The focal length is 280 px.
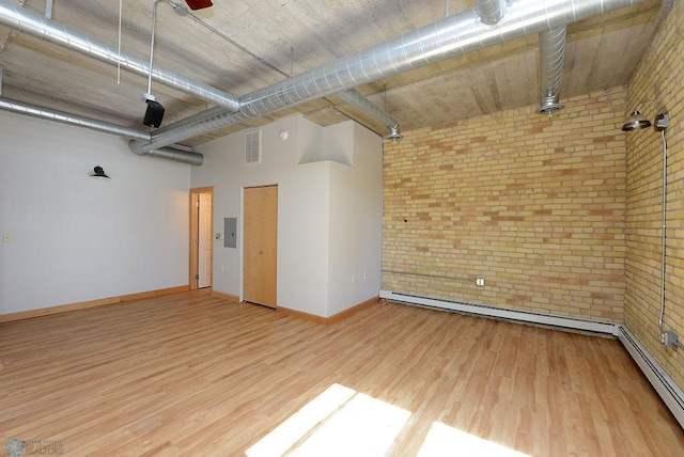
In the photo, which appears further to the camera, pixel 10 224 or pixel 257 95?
pixel 10 224

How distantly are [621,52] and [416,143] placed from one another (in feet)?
9.52

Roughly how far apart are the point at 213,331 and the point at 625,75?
644 centimetres

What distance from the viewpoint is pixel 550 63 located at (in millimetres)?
2678

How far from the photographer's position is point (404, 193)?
18.3 ft

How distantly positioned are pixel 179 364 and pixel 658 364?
4826 mm

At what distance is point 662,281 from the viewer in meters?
2.59

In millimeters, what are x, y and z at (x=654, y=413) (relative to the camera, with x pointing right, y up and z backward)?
(2567, -1523, -2264)

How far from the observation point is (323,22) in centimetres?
256

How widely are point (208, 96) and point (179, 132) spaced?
5.51ft

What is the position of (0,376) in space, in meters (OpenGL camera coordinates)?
(-3.41, -1.48, -2.75)

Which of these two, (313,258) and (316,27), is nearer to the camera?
(316,27)

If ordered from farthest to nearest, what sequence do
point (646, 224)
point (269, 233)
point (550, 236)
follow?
point (269, 233) > point (550, 236) > point (646, 224)

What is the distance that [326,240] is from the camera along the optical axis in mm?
4367

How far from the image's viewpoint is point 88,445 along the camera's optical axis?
189 centimetres

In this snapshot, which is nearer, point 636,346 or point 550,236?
point 636,346

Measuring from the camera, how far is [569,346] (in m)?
3.56

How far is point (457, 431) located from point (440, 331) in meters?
2.11

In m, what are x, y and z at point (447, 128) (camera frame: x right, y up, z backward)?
(1.94, 1.84, -5.07)

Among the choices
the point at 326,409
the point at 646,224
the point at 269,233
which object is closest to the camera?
the point at 326,409

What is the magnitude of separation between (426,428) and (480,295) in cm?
318

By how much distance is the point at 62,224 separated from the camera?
15.9 feet

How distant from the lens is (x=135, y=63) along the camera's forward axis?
8.54 feet
